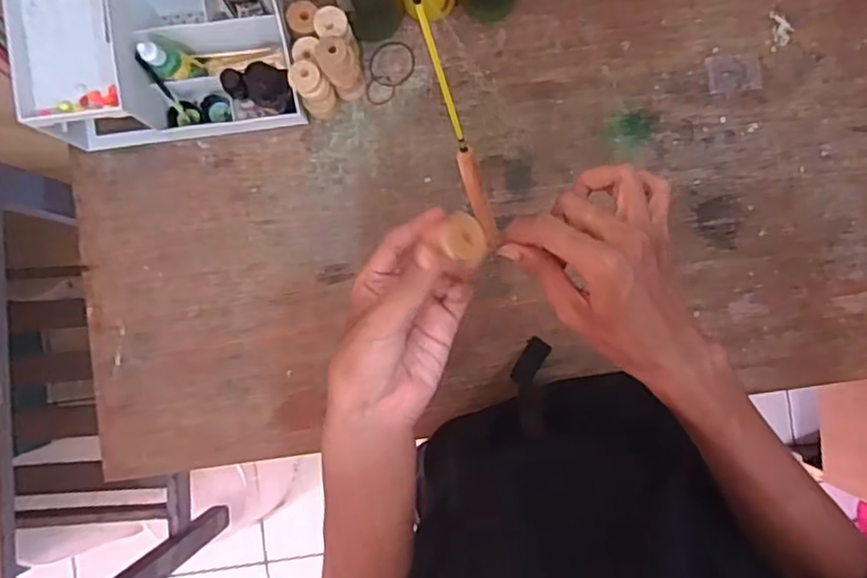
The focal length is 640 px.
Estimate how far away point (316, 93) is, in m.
0.633
